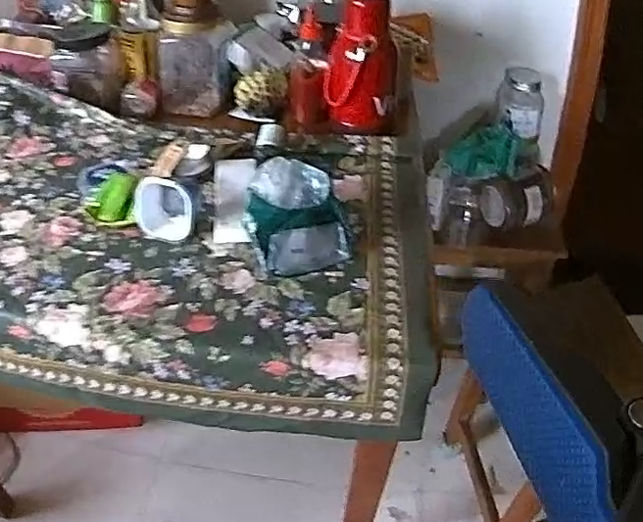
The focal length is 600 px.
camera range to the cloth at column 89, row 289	584 millimetres
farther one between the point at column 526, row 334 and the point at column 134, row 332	the point at column 134, row 332
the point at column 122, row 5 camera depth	932 millimetres
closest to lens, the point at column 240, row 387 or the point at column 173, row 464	the point at column 240, row 387
